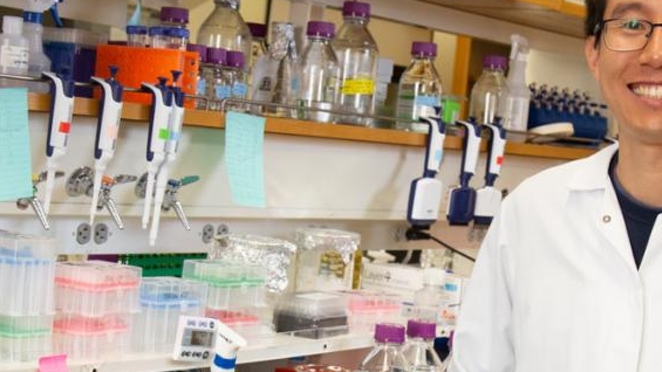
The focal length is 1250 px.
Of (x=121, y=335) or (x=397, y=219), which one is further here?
(x=397, y=219)

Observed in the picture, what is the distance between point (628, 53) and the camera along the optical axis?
1.62 metres

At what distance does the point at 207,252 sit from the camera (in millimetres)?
2535

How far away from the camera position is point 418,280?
110 inches

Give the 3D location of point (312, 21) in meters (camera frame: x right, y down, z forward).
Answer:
(-0.04, -0.34, 2.63)

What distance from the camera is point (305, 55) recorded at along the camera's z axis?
8.86 feet

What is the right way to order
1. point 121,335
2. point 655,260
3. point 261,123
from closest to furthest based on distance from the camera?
point 655,260, point 121,335, point 261,123

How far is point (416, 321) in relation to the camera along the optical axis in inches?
96.2

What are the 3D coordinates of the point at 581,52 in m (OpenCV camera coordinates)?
(0.71, -0.38, 3.57)

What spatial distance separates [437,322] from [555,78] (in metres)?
1.17

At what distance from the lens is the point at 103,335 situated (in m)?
1.90

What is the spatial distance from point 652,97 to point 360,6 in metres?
1.15

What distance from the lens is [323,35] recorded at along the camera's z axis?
8.47 feet

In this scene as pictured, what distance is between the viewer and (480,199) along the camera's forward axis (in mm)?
3027

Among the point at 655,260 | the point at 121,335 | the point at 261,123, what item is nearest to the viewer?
the point at 655,260

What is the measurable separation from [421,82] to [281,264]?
74 cm

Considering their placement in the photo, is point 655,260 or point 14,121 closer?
point 655,260

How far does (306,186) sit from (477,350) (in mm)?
922

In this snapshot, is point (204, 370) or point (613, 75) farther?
point (204, 370)

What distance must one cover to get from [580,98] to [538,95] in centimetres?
21

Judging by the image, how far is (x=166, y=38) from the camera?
2261mm

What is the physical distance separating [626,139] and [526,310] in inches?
10.6

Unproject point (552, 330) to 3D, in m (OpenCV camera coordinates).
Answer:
(0.30, 0.19, 1.66)
